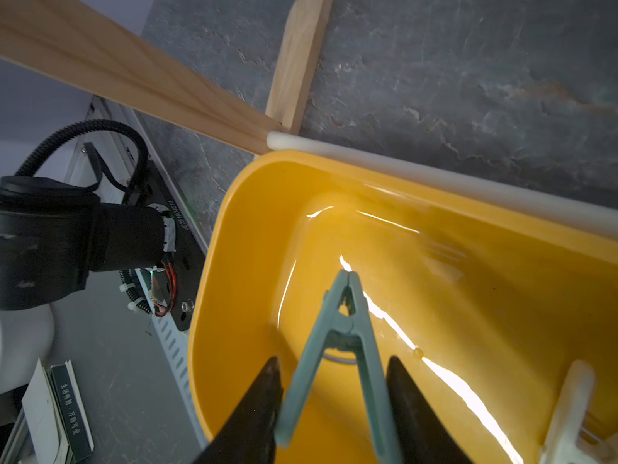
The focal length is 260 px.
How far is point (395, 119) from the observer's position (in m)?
0.17

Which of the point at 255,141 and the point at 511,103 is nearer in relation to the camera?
the point at 511,103

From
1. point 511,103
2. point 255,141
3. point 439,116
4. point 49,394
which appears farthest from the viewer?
point 49,394

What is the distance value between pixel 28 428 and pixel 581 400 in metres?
0.73

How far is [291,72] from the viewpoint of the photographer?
20.3 cm

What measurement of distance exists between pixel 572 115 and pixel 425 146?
0.07 meters

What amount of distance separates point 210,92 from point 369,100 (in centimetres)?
10.3

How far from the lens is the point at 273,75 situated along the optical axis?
0.747 ft

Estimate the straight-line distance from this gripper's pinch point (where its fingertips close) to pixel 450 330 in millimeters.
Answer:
84

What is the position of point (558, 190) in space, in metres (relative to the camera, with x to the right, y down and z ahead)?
(0.123, -0.019, 0.117)

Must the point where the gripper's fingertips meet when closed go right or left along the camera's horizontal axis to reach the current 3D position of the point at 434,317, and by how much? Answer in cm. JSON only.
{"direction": "right", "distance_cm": 6.4}

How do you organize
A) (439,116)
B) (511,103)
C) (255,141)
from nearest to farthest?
(511,103) → (439,116) → (255,141)

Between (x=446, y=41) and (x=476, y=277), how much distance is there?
0.13 metres

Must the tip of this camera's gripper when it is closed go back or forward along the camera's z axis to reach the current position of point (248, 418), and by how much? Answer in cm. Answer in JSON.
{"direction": "back", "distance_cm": 2.5}

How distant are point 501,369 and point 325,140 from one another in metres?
0.17

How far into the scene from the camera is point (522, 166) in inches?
4.94

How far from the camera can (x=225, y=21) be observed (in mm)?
267

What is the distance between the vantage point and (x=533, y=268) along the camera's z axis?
11.9 centimetres

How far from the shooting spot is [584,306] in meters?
0.11

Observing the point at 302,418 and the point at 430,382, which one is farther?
the point at 302,418

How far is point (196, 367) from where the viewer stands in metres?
0.17

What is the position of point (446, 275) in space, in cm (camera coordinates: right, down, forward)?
(7.9, 2.3, 14.2)

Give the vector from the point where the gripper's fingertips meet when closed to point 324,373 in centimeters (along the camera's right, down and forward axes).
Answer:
(0.3, 4.5, 9.1)

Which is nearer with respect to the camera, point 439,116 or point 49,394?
point 439,116

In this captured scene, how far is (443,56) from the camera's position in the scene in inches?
5.82

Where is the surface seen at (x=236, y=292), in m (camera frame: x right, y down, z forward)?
(-0.048, 0.038, 0.182)

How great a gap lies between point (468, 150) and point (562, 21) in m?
0.07
